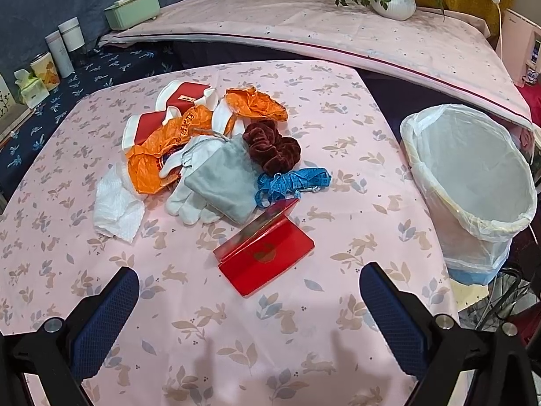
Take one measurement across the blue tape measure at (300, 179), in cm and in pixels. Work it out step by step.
Actual span ≈ 8.4 cm
Edge pixels: (256, 193), (327, 171)
Span in the image = √((327 − 256)² + (193 − 171)²) = 74 px
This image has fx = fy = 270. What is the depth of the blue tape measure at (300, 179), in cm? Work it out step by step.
Distance from the camera = focal length × actual span / span in the image = 270 × 8.4 / 74 = 30.6 cm
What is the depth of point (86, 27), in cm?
80.2
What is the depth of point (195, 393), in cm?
17.9
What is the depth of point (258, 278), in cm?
24.5
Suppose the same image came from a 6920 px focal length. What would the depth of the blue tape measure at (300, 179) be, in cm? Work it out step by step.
Distance from the camera = focal length × actual span / span in the image = 6920 × 8.4 / 74 = 785.5 cm
